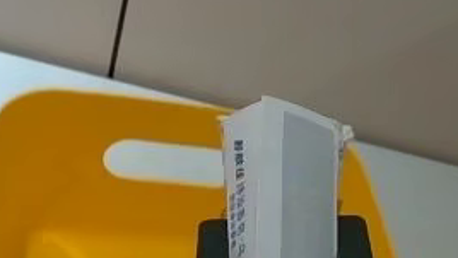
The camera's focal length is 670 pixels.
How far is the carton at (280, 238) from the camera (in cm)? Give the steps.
Real span ~ 2.6 cm
Edges: (228, 238), (337, 238)
Apparent span = 337 - 228 = 109 px
Distance from the camera = focal length * real span / apparent span = 670 * 2.6 / 109 = 16.0 cm
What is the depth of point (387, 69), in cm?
51.6
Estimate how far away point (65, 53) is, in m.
0.519
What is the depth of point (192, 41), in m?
0.506
